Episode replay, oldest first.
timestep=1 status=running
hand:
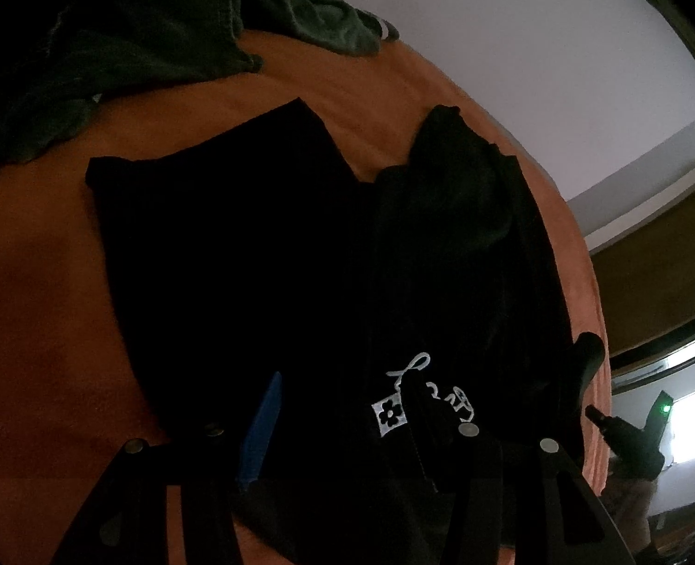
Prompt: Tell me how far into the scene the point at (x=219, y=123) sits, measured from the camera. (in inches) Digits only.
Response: 7.8

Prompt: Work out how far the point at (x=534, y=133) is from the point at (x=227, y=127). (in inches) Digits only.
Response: 43.1

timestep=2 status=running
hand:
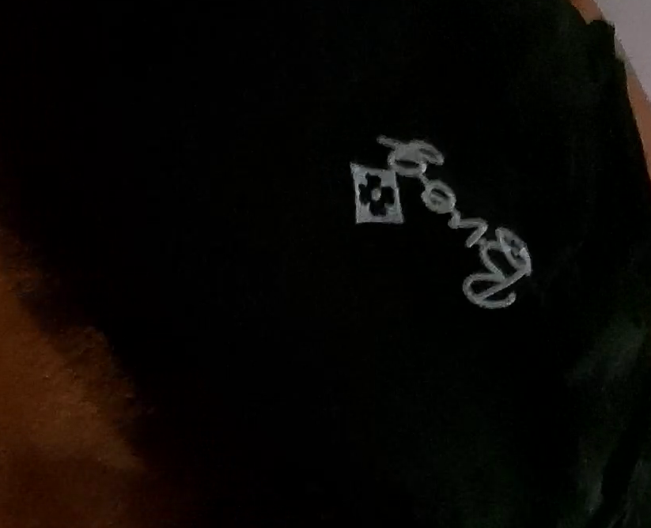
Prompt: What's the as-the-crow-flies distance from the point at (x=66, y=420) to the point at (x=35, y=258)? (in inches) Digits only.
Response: 1.6

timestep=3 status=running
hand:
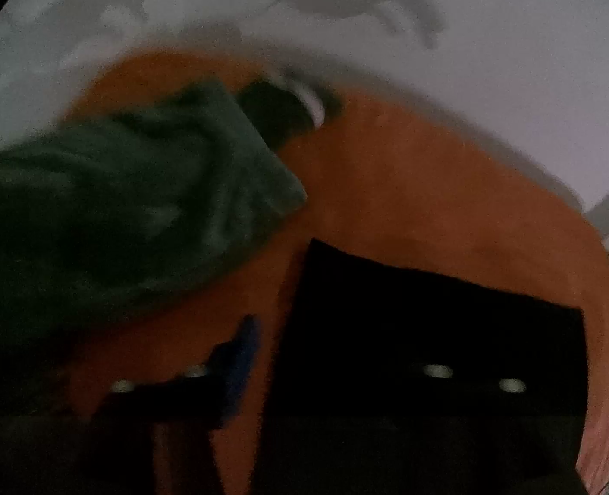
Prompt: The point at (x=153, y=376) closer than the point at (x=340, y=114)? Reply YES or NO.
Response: YES.

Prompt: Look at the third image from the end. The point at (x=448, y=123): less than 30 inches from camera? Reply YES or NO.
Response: YES.

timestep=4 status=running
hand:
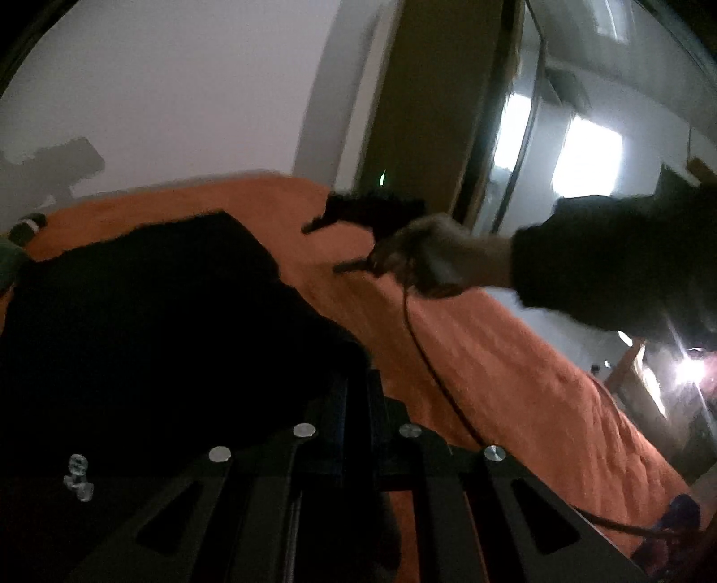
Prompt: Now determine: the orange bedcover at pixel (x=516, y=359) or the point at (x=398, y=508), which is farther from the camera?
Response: orange bedcover at pixel (x=516, y=359)

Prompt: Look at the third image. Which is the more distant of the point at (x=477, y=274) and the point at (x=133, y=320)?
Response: point at (x=477, y=274)

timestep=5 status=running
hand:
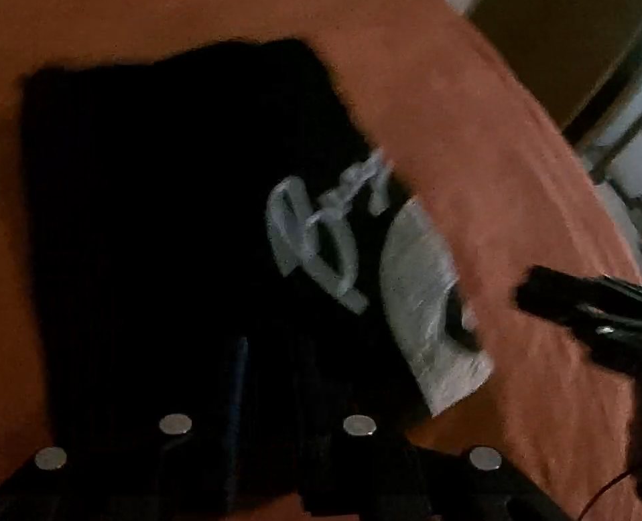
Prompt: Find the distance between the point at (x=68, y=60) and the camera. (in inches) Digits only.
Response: 11.3

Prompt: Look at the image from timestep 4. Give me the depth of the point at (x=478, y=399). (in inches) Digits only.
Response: 12.3

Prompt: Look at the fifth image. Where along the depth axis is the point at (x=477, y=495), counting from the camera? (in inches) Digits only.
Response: 2.5

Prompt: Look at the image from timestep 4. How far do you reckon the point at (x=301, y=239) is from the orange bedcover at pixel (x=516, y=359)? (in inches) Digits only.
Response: 18.1

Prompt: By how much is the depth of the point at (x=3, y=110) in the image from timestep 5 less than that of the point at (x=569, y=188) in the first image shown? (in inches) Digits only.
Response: 25.6

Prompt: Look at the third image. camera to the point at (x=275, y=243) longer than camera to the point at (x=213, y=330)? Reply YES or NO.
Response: YES.

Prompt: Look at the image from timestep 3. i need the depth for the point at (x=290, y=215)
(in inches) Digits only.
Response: 9.2

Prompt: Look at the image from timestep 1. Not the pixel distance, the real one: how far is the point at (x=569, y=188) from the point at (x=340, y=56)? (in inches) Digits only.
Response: 41.9

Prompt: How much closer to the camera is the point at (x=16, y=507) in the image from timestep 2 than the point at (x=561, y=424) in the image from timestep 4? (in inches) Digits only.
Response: 7.7

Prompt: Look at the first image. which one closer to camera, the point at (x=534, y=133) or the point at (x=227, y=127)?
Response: point at (x=227, y=127)

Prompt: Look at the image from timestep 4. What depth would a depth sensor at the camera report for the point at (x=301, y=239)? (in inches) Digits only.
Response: 21.7

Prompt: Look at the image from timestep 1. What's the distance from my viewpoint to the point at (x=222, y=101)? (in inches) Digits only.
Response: 8.3

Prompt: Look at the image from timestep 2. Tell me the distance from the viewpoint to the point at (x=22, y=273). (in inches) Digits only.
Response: 4.0

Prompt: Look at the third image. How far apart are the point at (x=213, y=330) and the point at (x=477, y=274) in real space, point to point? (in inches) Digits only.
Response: 9.5

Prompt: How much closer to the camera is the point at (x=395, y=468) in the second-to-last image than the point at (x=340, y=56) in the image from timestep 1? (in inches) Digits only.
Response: 11.9

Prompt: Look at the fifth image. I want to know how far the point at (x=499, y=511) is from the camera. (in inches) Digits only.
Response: 2.3

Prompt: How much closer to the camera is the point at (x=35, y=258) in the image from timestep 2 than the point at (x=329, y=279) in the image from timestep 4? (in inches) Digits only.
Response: 13.9

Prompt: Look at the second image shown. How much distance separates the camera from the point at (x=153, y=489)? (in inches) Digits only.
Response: 4.2

